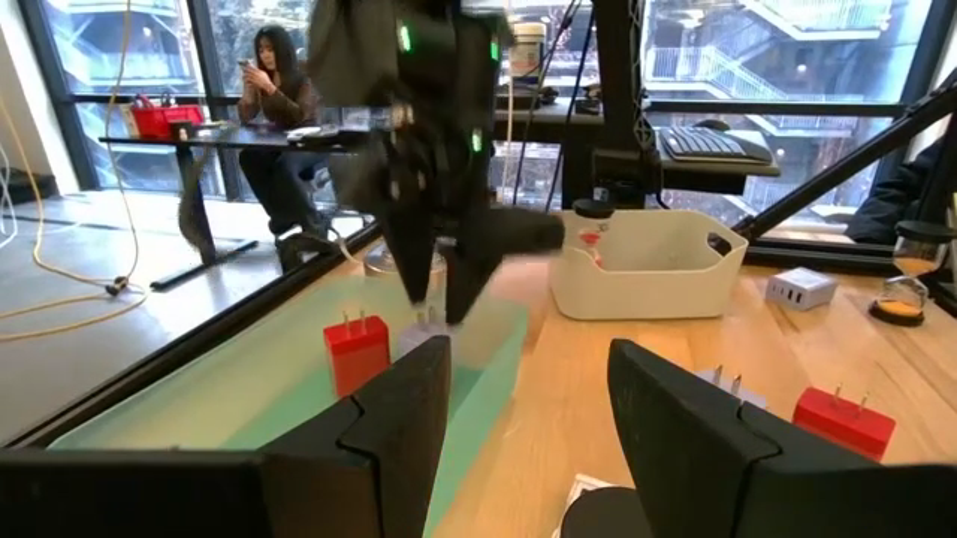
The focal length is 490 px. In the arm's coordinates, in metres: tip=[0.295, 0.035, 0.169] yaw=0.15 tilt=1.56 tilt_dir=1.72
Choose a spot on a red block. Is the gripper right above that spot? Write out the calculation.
Red block: pixel (832, 417)
Where the gripper would land: below the image
Error right in the image ≈ 0.199 m
Error up in the image ≈ 0.142 m
Image right, in the arm's axes = (cos(yaw), sin(yaw)) = (cos(0.15), sin(0.15)) = (0.989, 0.149)
Image up, in the arm's axes = (-sin(yaw), cos(yaw)) = (-0.149, 0.989)
Move = error right × image right + error up × image up = 0.199 × (0.989, 0.149) + 0.142 × (-0.149, 0.989) = (0.176, 0.170) m
Target = tip + move = (0.295, 0.035) + (0.176, 0.170) = (0.471, 0.205) m
Distance to move = √(0.176² + 0.170²) = 0.245 m
Lined up (within 0.02 m)? 0.245 ≥ 0.02, so no
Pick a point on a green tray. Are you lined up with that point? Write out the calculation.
Green tray: pixel (254, 387)
Where the gripper would land: below the image
Error right in the image ≈ -0.188 m
Error up in the image ≈ 0.228 m
Image right, in the arm's axes = (cos(yaw), sin(yaw)) = (cos(0.15), sin(0.15)) = (0.989, 0.149)
Image up, in the arm's axes = (-sin(yaw), cos(yaw)) = (-0.149, 0.989)
Move = error right × image right + error up × image up = -0.188 × (0.989, 0.149) + 0.228 × (-0.149, 0.989) = (-0.220, 0.197) m
Target = tip + move = (0.295, 0.035) + (-0.220, 0.197) = (0.075, 0.232) m
Distance to move = √((-0.220)² + 0.197²) = 0.295 m
Lined up (within 0.02 m)? 0.295 ≥ 0.02, so no
